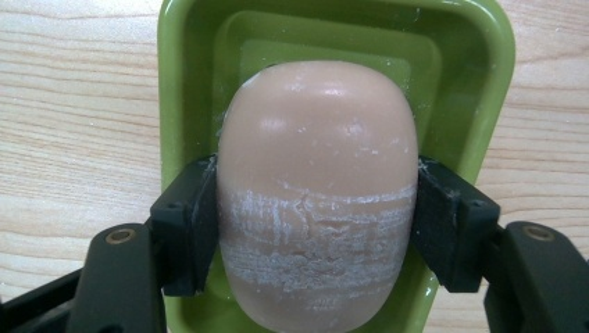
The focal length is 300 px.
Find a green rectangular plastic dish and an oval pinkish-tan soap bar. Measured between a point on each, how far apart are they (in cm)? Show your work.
Green rectangular plastic dish: at (467, 33), depth ≈ 7.9 cm
Oval pinkish-tan soap bar: at (317, 165), depth ≈ 7.1 cm
Offset across the image ≈ 5.3 cm
Depth offset = 7.9 - 7.1 = 0.8 cm
Straight-line distance = √(offset across the image² + depth offset²) = √(5.3² + 0.8²) = 5.4 cm
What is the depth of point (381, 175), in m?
0.074
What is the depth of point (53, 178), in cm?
12.6
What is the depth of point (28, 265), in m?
0.140
